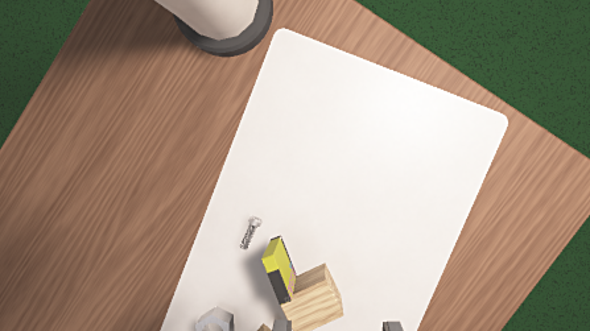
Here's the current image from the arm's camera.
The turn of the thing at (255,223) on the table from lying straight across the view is 66 degrees.
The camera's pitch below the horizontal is 84 degrees.
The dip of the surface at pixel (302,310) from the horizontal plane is 0 degrees.
